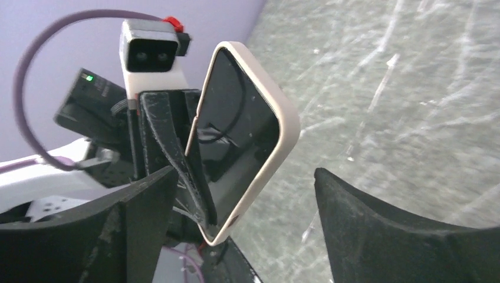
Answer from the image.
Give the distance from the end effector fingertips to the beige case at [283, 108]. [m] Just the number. 0.050
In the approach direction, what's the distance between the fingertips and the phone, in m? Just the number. 0.015
